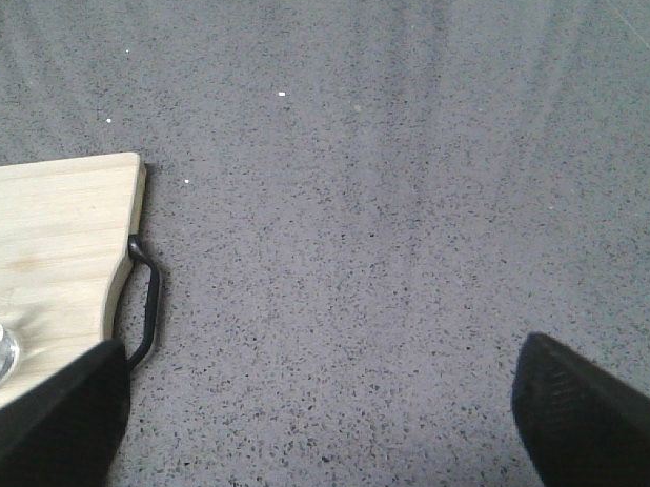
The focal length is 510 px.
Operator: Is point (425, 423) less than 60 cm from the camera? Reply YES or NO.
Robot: YES
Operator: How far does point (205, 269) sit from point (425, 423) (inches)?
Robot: 6.8
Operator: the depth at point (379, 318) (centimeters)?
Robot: 32.4
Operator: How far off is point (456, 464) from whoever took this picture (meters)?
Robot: 0.269
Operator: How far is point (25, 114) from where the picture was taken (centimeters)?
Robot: 46.9
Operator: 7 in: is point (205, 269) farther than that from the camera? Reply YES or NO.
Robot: YES
